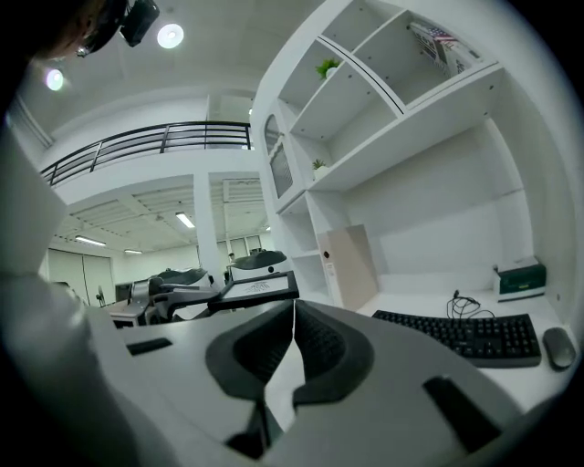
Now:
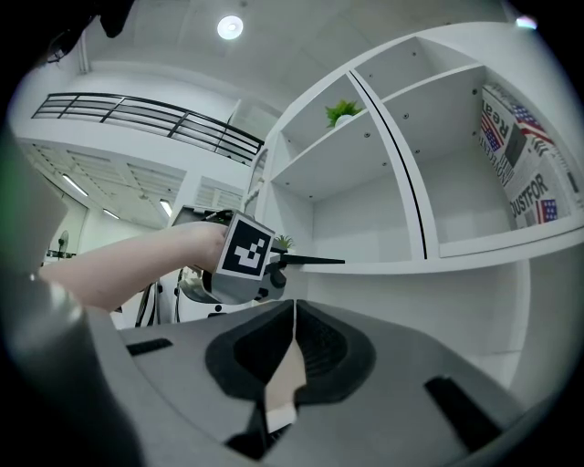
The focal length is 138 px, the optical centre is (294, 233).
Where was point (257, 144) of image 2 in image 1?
[243, 127]
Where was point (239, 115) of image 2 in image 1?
[212, 110]
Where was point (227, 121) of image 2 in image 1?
[205, 119]
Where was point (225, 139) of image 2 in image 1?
[210, 134]
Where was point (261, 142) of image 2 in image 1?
[246, 124]
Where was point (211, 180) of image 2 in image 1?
[217, 173]
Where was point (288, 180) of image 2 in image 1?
[303, 127]
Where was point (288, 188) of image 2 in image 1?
[304, 134]
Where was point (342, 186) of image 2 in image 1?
[344, 120]
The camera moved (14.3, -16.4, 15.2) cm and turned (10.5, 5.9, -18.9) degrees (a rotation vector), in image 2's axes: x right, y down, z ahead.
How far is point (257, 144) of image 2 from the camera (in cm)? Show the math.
Match in image 1: (243, 127)
Lens distortion: too large to triangulate
Depth by eye ≈ 257.4 cm
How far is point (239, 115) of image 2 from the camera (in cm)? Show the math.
Match in image 1: (212, 110)
Lens distortion: too large to triangulate
Depth by eye ≈ 274.0 cm
